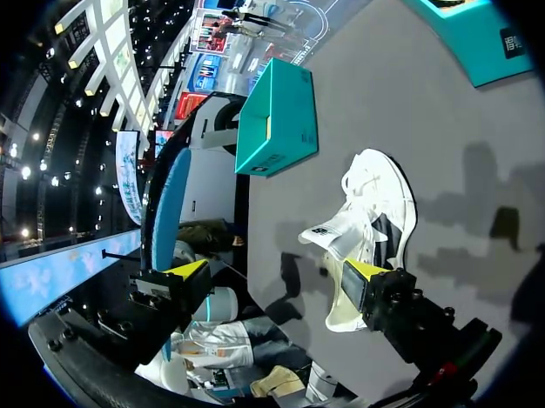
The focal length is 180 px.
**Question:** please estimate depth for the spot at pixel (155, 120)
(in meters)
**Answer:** 5.376

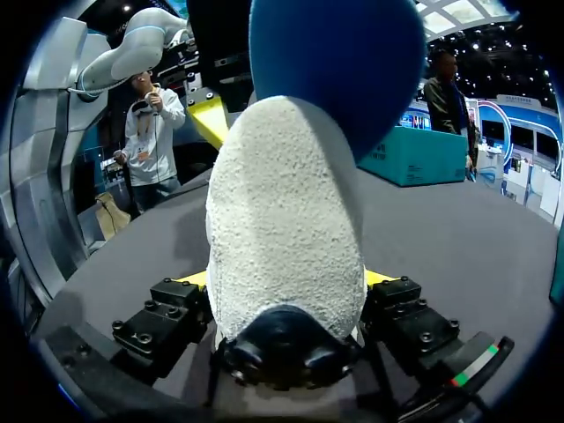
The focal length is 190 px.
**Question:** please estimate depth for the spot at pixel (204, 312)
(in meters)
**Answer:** 0.076

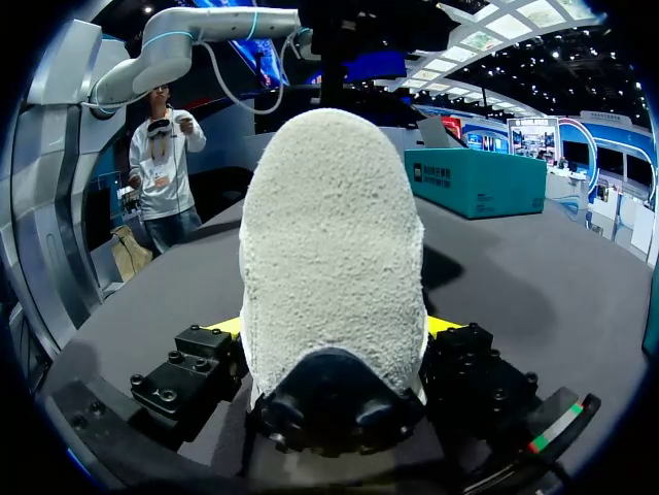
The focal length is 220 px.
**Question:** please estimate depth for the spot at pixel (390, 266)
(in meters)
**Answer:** 0.066

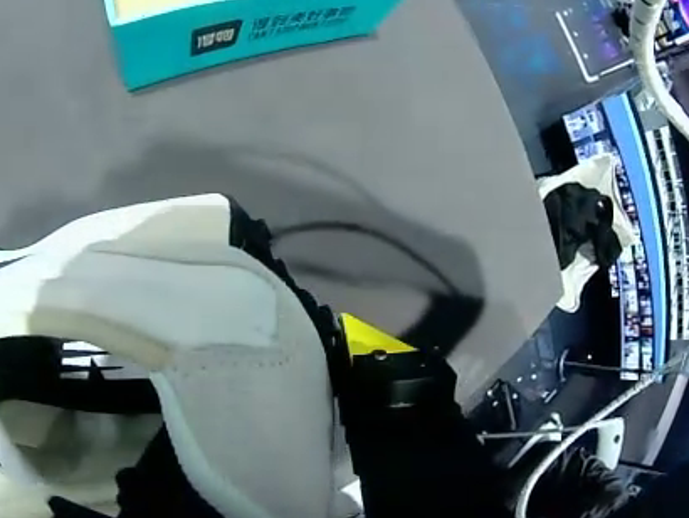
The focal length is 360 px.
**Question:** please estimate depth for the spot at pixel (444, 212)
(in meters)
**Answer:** 0.529

